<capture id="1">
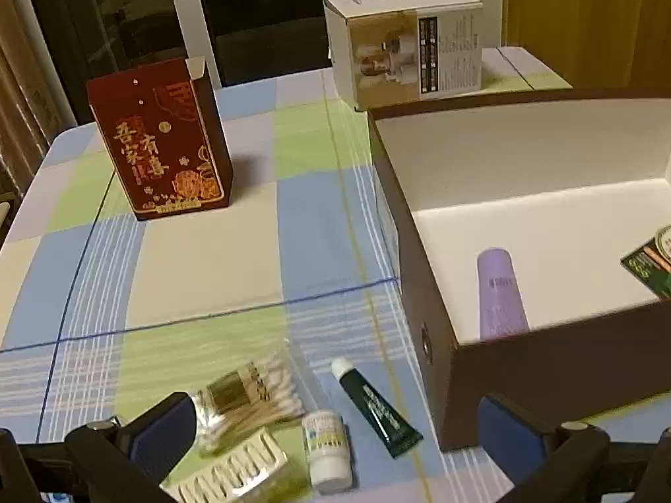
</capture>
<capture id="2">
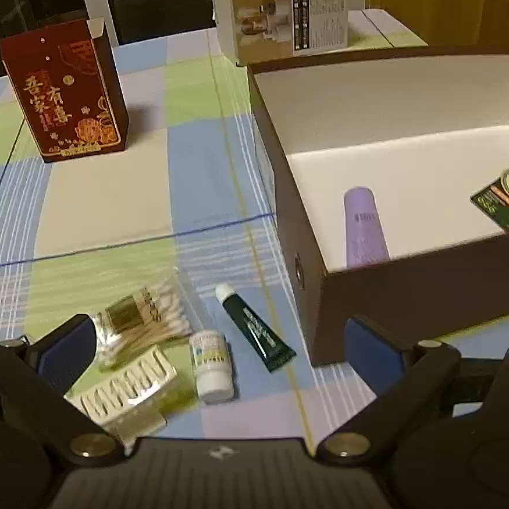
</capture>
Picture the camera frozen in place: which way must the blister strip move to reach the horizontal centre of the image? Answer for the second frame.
Right.
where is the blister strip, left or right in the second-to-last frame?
Left.
